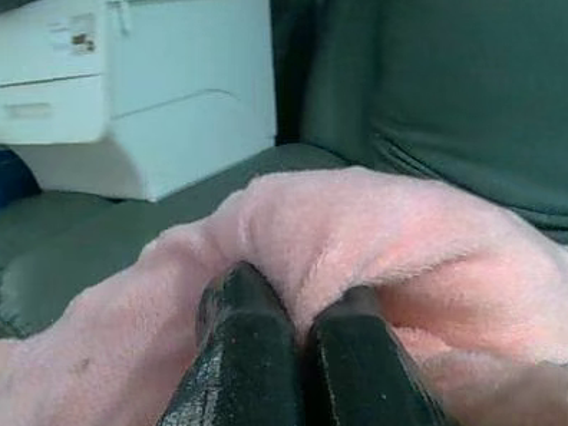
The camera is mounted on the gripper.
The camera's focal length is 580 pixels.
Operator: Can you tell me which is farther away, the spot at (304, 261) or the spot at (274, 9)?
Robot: the spot at (274, 9)
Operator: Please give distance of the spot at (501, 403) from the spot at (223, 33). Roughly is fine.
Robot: 944 millimeters
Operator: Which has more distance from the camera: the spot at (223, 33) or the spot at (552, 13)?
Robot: the spot at (223, 33)
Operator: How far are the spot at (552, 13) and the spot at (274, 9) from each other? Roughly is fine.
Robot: 484 millimeters
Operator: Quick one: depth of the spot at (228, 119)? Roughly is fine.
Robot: 997 millimeters
